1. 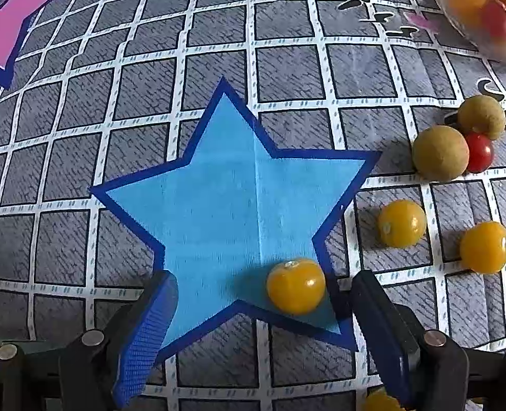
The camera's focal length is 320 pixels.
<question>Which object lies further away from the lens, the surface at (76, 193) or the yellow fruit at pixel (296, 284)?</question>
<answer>The surface at (76, 193)</answer>
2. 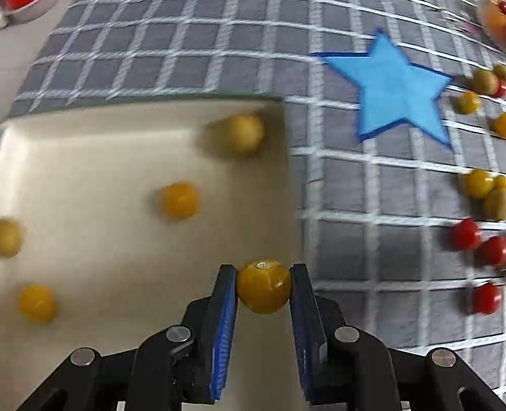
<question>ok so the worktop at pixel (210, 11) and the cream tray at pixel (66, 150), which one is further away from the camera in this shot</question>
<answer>The worktop</answer>
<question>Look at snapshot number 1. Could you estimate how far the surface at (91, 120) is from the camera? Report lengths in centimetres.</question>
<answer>15.6 centimetres</answer>
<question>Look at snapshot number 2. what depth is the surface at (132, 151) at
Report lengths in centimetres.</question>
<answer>20.2 centimetres</answer>
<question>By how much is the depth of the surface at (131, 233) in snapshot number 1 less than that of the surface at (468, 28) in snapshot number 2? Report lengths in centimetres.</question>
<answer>12.6 centimetres</answer>
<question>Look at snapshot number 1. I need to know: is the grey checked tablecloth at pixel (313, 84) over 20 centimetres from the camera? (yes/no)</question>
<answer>No</answer>
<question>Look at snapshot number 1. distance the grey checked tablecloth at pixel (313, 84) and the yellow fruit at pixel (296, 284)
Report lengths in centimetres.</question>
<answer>10.1 centimetres</answer>
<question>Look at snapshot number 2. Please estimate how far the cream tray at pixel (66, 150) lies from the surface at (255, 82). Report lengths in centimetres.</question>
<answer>15.1 centimetres</answer>
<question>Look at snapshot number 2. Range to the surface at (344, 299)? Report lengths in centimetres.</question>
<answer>17.7 centimetres</answer>
